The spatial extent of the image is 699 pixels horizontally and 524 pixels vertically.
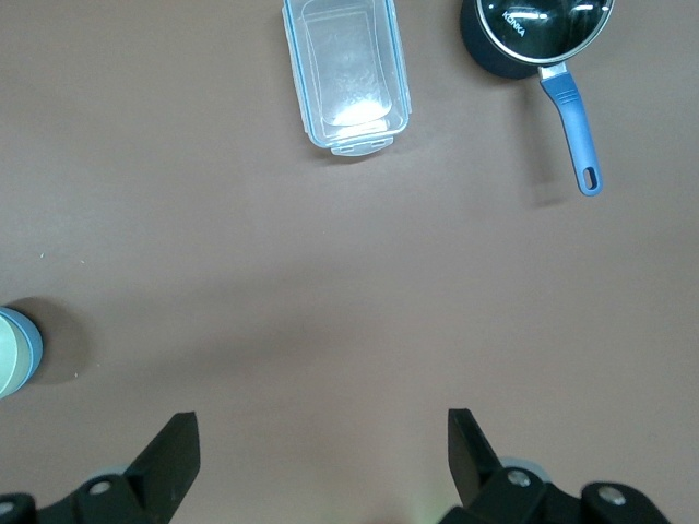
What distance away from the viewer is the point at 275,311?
640 mm

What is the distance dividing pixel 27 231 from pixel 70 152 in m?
0.136

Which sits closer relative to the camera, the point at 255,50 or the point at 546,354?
the point at 255,50

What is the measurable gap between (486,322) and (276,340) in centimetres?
32.3

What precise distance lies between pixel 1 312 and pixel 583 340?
84.6cm

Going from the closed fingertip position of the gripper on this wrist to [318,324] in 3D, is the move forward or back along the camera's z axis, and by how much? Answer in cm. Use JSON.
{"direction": "forward", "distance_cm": 48.1}

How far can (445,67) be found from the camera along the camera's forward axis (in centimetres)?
59.7

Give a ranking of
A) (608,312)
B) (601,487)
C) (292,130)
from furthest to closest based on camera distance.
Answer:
(608,312)
(292,130)
(601,487)

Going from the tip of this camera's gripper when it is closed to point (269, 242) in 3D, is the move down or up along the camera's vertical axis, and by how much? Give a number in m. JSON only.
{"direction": "up", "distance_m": 0.091}

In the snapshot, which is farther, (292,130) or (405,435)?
(405,435)

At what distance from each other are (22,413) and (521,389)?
783 millimetres

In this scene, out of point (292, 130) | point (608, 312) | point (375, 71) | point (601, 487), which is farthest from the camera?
point (608, 312)

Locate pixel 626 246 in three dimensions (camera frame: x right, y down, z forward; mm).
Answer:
(418, -27, 639)

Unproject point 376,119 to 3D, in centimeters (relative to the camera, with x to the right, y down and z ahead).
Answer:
(3.2, -19.0, 55.6)

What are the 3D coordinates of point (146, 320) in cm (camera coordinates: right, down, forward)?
(-31.2, 8.6, 63.8)

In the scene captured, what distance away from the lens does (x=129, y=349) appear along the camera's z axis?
644 millimetres

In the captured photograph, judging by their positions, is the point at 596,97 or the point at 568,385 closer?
the point at 596,97

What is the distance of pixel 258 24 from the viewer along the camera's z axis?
583mm

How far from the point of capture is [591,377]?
0.667m

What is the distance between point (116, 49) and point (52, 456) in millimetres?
625

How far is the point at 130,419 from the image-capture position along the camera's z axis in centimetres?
65.7

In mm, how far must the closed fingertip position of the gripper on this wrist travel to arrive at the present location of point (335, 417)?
533

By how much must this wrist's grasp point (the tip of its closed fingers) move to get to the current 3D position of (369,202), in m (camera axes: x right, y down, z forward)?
(0.036, -0.150, 0.458)

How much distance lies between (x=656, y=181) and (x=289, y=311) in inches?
22.98

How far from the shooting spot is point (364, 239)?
0.630 meters

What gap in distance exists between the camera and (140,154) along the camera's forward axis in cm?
60.3

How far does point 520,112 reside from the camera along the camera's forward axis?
608 mm
